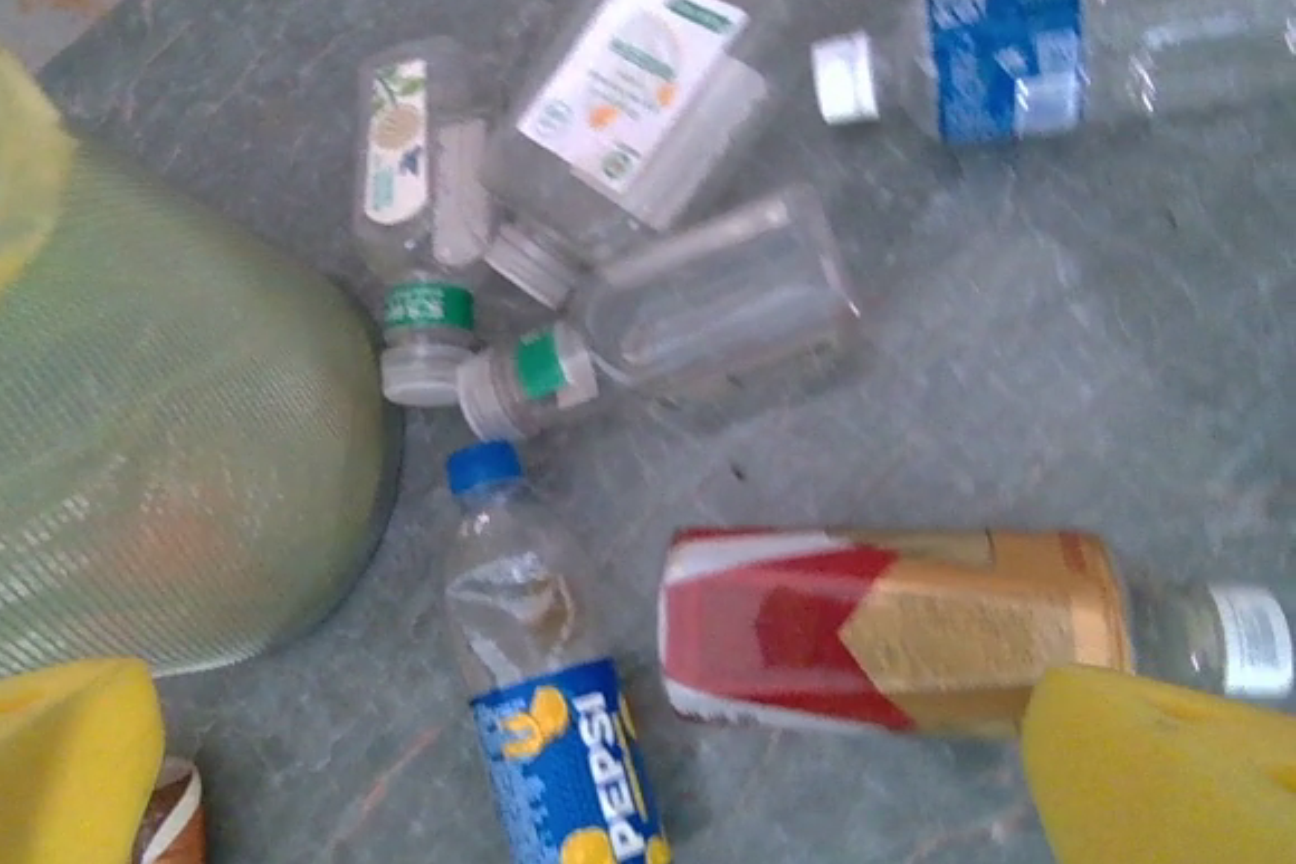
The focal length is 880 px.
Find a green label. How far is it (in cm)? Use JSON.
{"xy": [418, 302], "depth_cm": 38.0}
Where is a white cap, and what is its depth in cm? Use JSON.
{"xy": [845, 56], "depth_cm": 33.0}
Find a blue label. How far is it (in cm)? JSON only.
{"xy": [559, 733], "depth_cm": 30.7}
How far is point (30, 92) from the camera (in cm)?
24.3
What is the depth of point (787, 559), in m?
0.283
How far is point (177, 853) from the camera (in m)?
0.382
